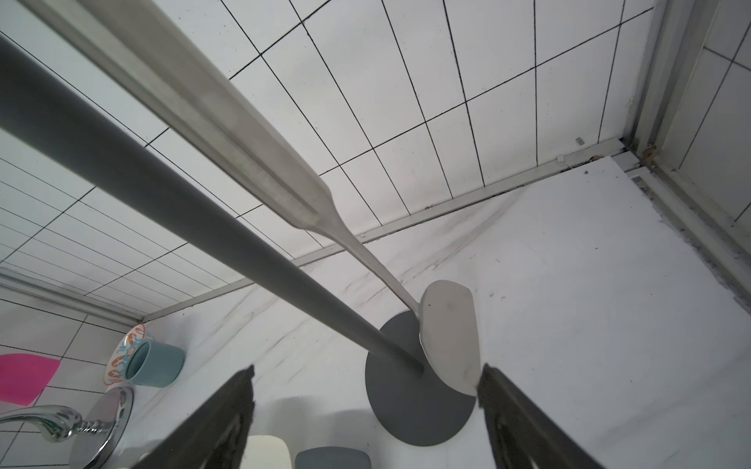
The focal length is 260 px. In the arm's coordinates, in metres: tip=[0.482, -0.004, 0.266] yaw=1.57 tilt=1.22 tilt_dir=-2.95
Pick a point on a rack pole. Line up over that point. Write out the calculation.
Rack pole: at (163, 191)
Spot straight below the gripper: (480, 443)
Gap right in the picture: about -0.044 m
Gap up in the picture: about 0.047 m
Picture right, in the arm's axes = (cos(yaw), sin(yaw)) = (cos(1.57), sin(1.57)) = (0.001, 1.000)
Picture up, in the arm's axes = (-sin(yaw), cos(yaw)) = (-1.000, 0.001)
Move = gap right * picture right + gap up * picture up = -0.044 * (0.001, 1.000) + 0.047 * (-1.000, 0.001) = (-0.047, -0.044) m
Target = tip + move = (0.482, -0.004) + (-0.047, -0.044) = (0.435, -0.048) m
Length of the move = sqrt((-0.047)^2 + (-0.044)^2) = 0.064 m
Lined up already (within 0.02 m)? 0.064 >= 0.02, so no
